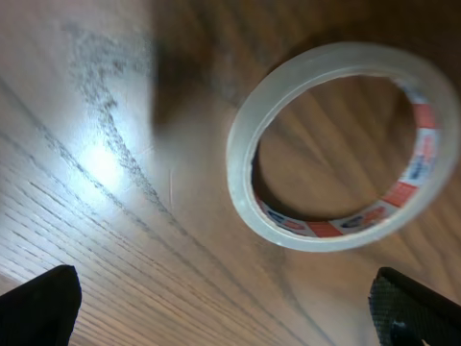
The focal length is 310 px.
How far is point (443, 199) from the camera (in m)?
0.151
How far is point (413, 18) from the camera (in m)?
0.109
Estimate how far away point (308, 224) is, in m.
0.153
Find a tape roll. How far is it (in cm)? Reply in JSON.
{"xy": [338, 61], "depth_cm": 10.6}
